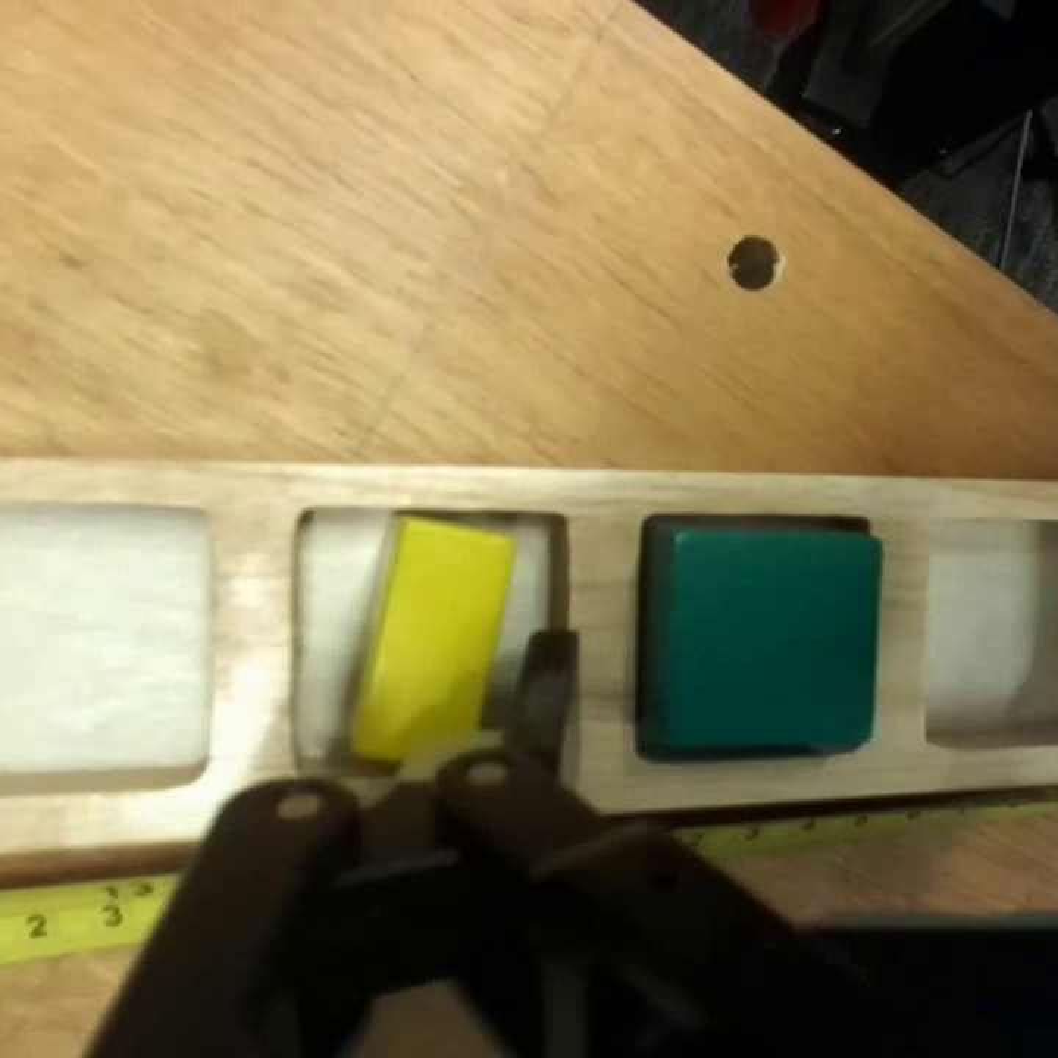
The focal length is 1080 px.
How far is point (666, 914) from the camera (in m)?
0.087
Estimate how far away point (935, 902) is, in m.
0.197
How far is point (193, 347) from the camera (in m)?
0.160
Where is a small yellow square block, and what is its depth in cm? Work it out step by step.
Pixel: (453, 560)
Opposite edges: (373, 633), (494, 657)
Apparent span = sqrt((494 - 373)**2 + (657 - 633)**2) = 123 px
Actual span ~ 1.7 cm
Distance from the camera = focal length * actual span / apparent span = 1080 * 1.7 / 123 = 14.9 cm
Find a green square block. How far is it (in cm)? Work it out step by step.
Pixel: (760, 585)
Opposite edges: (756, 756), (760, 519)
Apparent span = sqrt((760 - 756)**2 + (756 - 519)**2) = 237 px
Actual span ~ 3.6 cm
Distance from the camera = focal length * actual span / apparent span = 1080 * 3.6 / 237 = 16.4 cm
